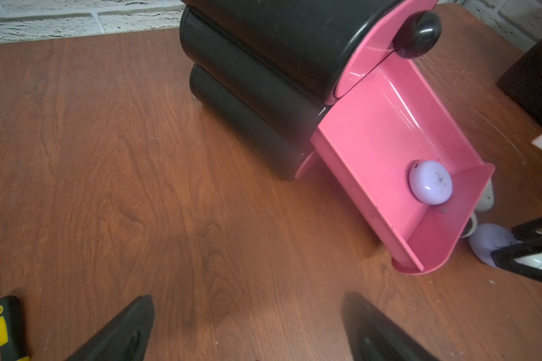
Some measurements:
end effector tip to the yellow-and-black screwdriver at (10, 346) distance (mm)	233
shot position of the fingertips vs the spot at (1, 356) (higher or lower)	higher
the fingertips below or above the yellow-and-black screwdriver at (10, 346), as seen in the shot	above
